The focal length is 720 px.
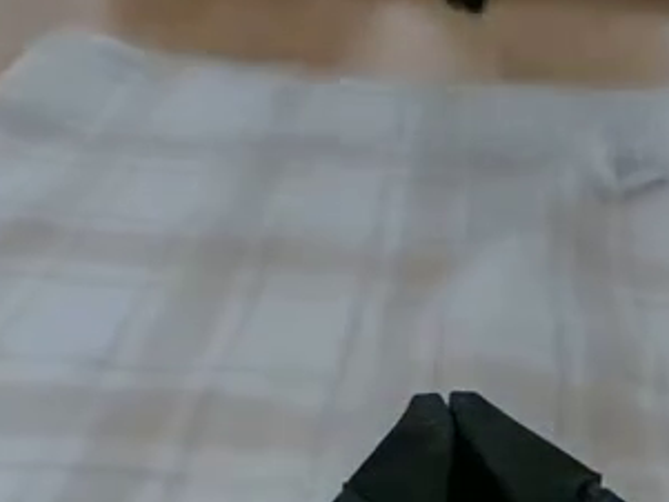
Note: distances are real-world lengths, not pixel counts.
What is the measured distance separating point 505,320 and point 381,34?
0.926ft

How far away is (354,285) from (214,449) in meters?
0.088

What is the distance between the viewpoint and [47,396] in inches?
8.92

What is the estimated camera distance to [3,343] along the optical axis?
0.246 m

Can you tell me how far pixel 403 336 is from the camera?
250 millimetres

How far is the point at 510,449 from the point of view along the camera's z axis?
0.270 ft

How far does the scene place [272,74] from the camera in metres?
0.427

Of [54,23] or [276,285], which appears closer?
[276,285]

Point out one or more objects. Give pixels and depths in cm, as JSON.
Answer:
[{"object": "towel", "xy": [287, 243], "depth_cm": 29.5}]

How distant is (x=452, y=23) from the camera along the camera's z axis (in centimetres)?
50.3

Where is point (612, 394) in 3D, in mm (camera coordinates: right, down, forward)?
(91, 47, 227)

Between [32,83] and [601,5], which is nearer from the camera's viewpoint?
[32,83]

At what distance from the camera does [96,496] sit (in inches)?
7.76

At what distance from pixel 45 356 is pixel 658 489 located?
0.646 feet

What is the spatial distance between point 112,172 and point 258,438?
0.174 metres

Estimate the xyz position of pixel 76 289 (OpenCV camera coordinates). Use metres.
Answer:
(-0.094, 0.015, 0.270)

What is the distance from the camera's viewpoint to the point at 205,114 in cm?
38.6

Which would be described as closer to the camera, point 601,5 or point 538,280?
point 538,280
